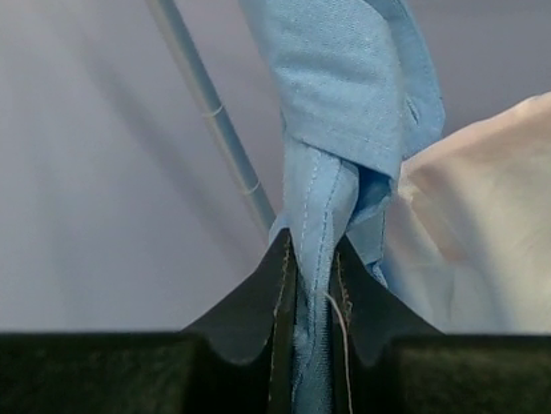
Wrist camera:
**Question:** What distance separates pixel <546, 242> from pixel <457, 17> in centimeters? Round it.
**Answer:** 45

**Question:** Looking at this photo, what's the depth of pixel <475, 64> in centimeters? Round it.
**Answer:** 61

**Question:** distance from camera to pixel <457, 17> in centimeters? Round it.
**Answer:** 58

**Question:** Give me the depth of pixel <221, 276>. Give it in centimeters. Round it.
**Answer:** 69

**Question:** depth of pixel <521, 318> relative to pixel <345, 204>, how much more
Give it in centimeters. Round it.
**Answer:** 11

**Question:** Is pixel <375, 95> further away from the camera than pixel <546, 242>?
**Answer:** no

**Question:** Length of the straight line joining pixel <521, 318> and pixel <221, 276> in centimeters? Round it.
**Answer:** 50

